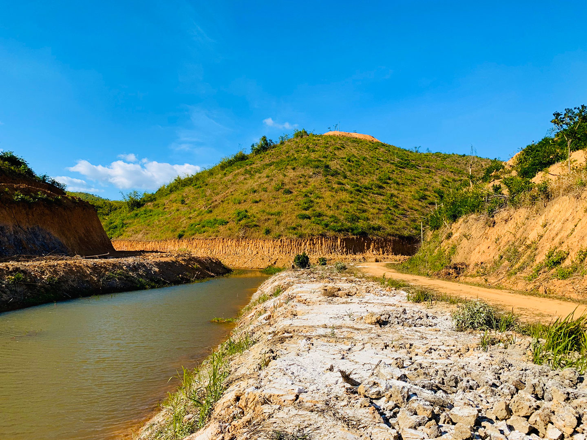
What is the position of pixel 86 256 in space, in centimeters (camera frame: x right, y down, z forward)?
(-1369, 241, 2172)

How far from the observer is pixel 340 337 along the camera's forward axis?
6.05 meters

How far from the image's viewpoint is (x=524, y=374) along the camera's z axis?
4.02 meters

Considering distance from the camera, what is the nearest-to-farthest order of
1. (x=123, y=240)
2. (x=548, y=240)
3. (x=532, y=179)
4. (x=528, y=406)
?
(x=528, y=406) → (x=548, y=240) → (x=532, y=179) → (x=123, y=240)

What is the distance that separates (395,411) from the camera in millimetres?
3416

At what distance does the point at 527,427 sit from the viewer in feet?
9.98

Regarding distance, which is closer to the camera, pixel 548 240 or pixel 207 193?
pixel 548 240

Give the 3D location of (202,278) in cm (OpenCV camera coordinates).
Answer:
(-694, 448, 2511)

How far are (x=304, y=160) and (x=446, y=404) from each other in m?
51.5

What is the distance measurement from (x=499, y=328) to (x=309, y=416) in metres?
4.48

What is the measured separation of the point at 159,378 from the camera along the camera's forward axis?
21.2ft

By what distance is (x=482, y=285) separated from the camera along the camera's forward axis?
1255 cm

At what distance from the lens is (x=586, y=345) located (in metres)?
4.33

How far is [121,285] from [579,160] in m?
24.6

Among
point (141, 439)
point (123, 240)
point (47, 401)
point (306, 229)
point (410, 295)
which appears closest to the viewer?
point (141, 439)

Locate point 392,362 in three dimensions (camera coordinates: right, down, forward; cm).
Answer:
(141, 203, 468)

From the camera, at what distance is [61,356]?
7.39 m

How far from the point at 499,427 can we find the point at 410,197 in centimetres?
4616

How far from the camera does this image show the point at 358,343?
566cm

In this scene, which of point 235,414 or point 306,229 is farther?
point 306,229

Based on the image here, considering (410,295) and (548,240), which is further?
(548,240)

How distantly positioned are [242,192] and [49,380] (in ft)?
136

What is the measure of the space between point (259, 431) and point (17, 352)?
7.57 meters
